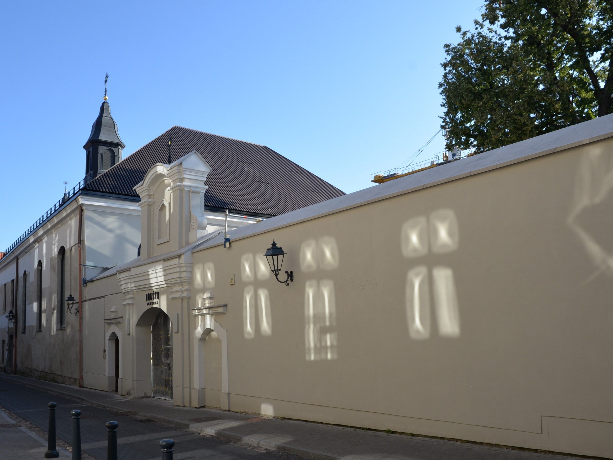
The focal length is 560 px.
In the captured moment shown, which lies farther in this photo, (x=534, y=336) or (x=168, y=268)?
(x=168, y=268)

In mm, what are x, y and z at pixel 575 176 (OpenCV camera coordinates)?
(3251, -646, 6658)

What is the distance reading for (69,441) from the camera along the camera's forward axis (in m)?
10.9

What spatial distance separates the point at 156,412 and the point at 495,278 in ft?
32.6

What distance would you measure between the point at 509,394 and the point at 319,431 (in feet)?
12.1

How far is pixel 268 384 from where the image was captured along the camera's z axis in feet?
39.4

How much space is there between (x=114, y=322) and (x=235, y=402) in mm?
8720

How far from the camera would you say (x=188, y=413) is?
13486mm

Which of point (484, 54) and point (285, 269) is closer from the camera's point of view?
point (285, 269)

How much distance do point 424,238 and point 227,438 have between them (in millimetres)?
5192

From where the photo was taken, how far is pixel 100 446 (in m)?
10.1

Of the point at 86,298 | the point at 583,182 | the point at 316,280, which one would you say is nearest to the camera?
the point at 583,182

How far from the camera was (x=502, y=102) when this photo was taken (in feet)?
57.4

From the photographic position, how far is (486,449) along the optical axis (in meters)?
7.08

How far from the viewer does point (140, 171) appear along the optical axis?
26520mm

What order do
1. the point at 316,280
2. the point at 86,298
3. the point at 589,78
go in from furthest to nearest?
the point at 86,298 > the point at 589,78 > the point at 316,280

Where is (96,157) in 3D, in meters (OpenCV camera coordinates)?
(-12.64, -4.34, 33.78)

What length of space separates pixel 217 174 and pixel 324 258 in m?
18.9

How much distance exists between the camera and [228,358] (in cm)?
1347

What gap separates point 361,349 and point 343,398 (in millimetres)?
1017

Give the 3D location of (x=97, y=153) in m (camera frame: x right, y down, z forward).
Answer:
(-12.61, -4.60, 33.84)

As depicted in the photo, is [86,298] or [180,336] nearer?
[180,336]

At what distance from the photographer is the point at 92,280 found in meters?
23.1
